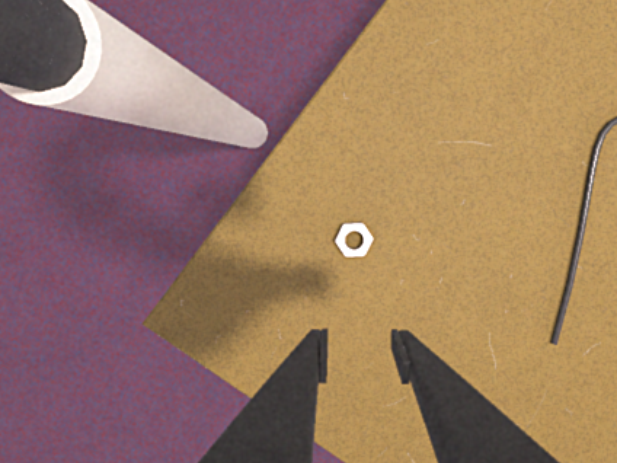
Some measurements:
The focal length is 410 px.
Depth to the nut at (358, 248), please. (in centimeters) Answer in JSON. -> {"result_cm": 33.3}
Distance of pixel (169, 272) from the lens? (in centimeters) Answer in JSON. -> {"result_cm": 128.1}
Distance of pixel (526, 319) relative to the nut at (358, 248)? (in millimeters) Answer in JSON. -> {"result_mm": 163}
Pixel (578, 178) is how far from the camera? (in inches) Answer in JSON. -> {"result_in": 12.8}
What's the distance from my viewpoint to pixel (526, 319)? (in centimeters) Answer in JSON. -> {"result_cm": 34.8}
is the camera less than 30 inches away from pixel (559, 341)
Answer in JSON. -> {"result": true}
